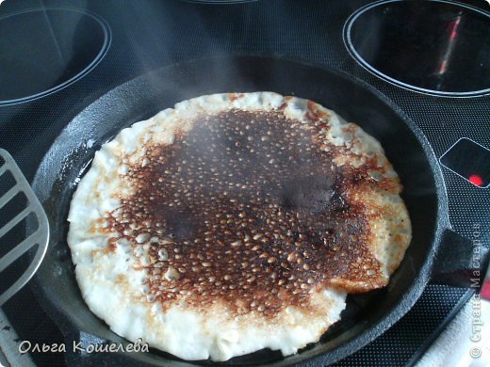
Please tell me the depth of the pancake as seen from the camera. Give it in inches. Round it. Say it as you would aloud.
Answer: seventeen inches
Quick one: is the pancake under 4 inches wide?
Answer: no
